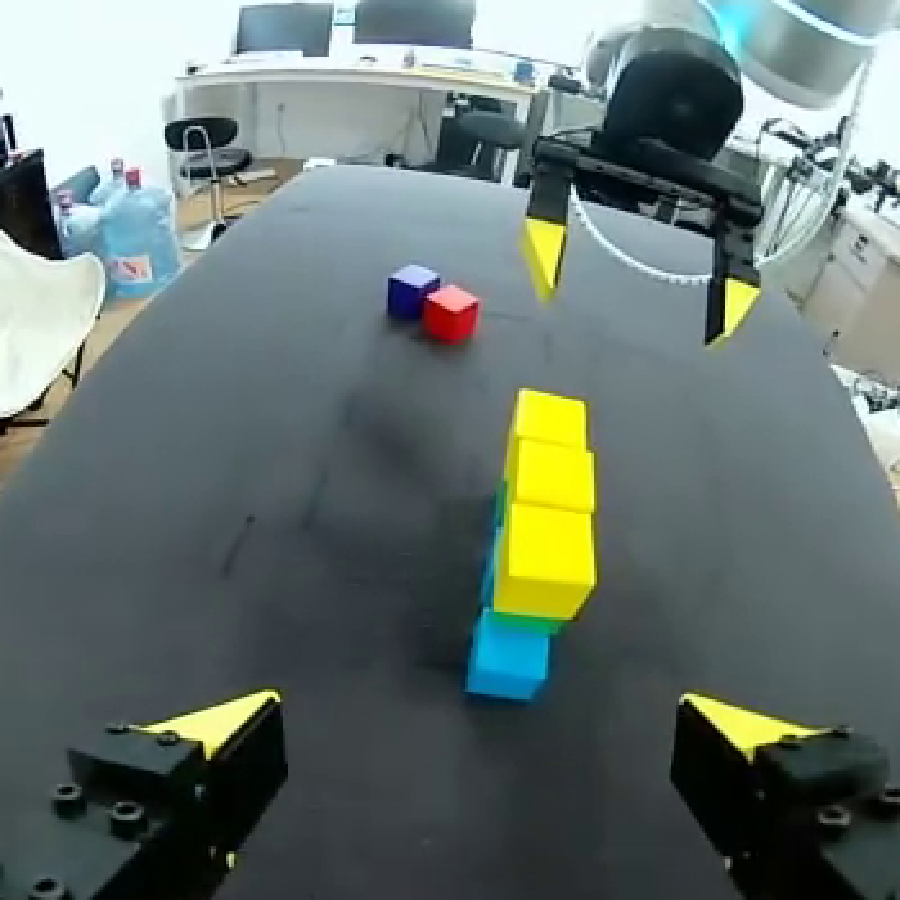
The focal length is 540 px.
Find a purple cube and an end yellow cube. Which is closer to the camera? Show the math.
Purple cube: pixel (415, 281), depth ≈ 39.5 cm
End yellow cube: pixel (546, 417), depth ≈ 23.0 cm
Comparison: 23.0 < 39.5
Closer to the camera: end yellow cube
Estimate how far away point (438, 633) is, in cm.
25.6
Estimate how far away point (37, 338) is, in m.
0.881
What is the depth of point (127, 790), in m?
0.061
